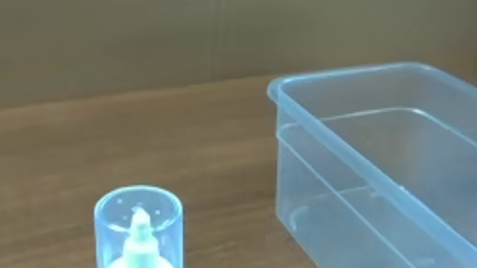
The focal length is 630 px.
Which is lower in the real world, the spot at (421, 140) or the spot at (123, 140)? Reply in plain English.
Of the spot at (421, 140) and the spot at (123, 140), the spot at (123, 140) is lower.

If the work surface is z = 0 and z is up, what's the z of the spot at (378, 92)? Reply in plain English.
Relative to the work surface, the height of the spot at (378, 92) is 8.6 cm.

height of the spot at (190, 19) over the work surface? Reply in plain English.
Relative to the work surface, the height of the spot at (190, 19) is 7.0 cm.

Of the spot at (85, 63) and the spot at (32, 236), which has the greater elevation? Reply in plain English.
The one that's higher is the spot at (85, 63).

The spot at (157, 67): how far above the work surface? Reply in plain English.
The spot at (157, 67) is 2.3 cm above the work surface.

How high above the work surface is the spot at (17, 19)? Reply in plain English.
Measured up from the work surface, the spot at (17, 19) is at 8.6 cm.

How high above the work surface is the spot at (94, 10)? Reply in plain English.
Measured up from the work surface, the spot at (94, 10) is at 8.9 cm.

